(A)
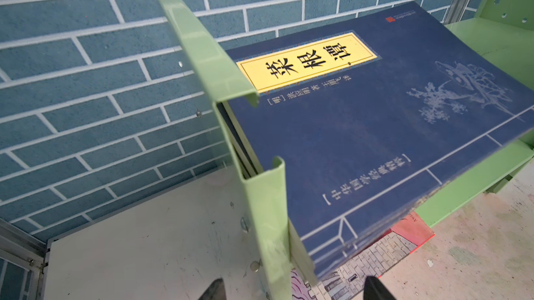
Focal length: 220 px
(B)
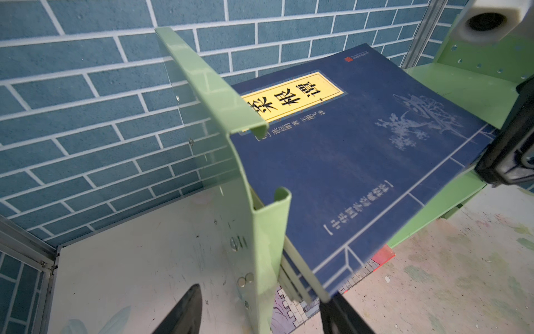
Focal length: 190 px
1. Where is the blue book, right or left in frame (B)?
right
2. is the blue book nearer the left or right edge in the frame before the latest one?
right
